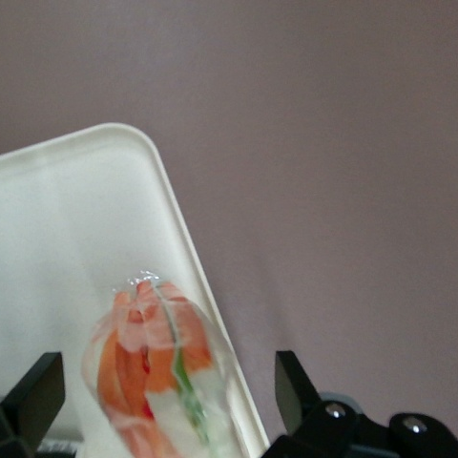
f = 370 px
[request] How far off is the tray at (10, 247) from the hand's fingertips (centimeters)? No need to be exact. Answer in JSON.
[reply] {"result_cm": 16}
